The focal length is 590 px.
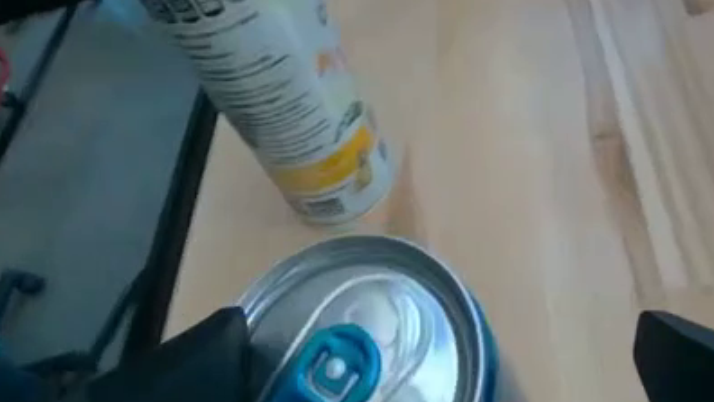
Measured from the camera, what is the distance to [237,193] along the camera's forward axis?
0.31 metres

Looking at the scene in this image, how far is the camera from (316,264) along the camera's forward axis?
0.12 metres

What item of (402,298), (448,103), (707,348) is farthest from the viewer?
(448,103)

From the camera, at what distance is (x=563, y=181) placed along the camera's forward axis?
250mm

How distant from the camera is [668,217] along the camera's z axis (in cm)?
22.5

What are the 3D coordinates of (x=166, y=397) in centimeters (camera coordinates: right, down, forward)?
(-2.4, 2.5, 7.5)

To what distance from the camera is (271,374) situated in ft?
0.35

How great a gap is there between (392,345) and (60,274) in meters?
1.26

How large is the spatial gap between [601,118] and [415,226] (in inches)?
3.86

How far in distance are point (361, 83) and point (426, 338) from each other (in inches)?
9.52

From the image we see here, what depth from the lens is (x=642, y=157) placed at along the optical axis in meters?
0.24

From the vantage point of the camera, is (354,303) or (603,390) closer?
(354,303)

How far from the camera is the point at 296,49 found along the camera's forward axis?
22.3cm

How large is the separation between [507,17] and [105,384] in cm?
29.6

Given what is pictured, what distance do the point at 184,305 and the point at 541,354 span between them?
16.5 centimetres

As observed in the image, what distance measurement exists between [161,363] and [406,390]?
0.132 feet

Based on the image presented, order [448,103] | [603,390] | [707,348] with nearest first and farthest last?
[707,348], [603,390], [448,103]

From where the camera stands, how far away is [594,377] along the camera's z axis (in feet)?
0.66

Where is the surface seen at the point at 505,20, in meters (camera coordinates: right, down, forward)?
(0.081, -0.097, 0.319)

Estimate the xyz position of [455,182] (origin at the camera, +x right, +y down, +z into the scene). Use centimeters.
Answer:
(4.6, -0.8, 26.9)

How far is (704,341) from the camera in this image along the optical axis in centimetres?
8.4

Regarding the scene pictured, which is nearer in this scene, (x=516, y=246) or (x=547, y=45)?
(x=516, y=246)

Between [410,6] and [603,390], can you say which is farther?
[410,6]
